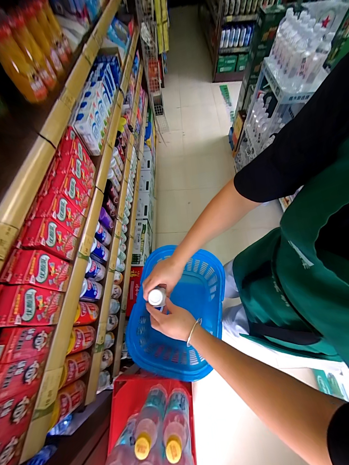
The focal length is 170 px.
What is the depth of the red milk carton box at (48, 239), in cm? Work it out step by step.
Endpoints: (22, 229), (76, 245)
Actual size ≈ 13.3 cm
Apparent size = √((76 − 22)² + (245 − 229)²) = 56 px
Depth = focal length × actual size ÷ apparent size = 170 × 13.3 ÷ 56 = 40.4 cm
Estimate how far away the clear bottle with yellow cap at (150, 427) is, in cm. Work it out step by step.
Endpoints: (158, 385), (140, 461)
Actual size ≈ 19.7 cm
Apparent size = √((158 − 140)² + (461 − 385)²) = 78 px
Depth = focal length × actual size ÷ apparent size = 170 × 19.7 ÷ 78 = 42.9 cm
